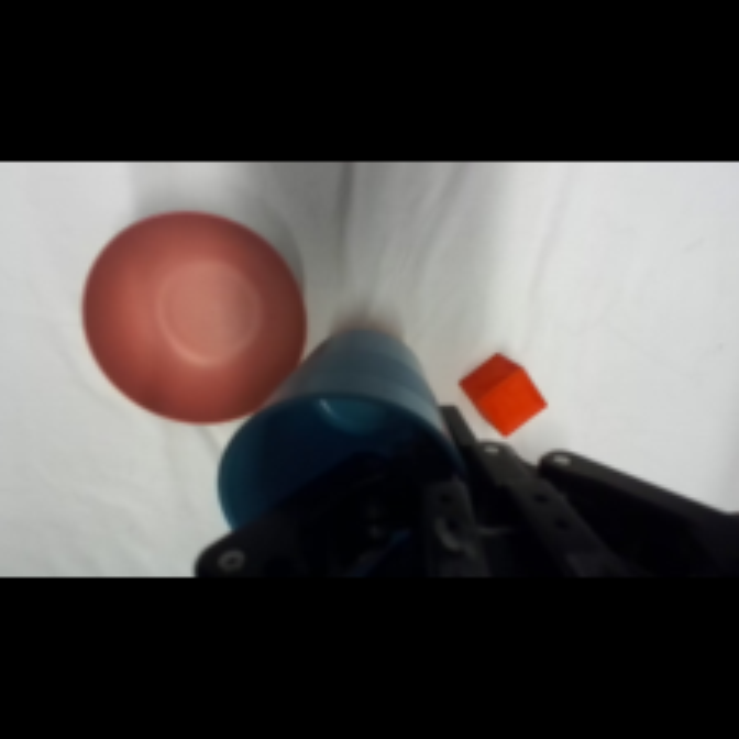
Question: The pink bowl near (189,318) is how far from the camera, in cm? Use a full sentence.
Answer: The z-distance from the camera to the pink bowl near (189,318) is 37.5 cm.

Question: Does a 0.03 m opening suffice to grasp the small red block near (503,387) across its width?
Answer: No.

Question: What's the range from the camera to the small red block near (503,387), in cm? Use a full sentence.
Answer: From the viewpoint of this photo, the small red block near (503,387) is 39.7 cm away.

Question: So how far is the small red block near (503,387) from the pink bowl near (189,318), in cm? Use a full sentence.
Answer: The distance of the small red block near (503,387) from the pink bowl near (189,318) is about 31.0 cm.

